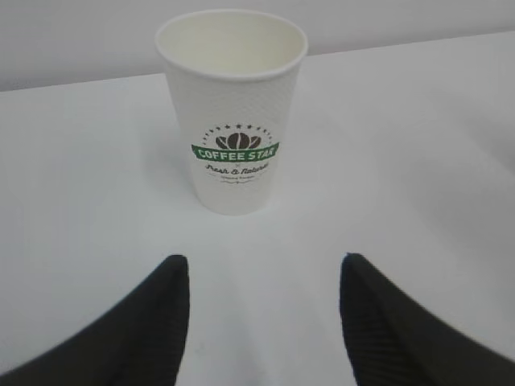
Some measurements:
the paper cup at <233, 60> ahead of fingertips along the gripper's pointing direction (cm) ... 18.0
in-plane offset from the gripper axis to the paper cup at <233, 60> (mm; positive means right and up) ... [-20, 52]
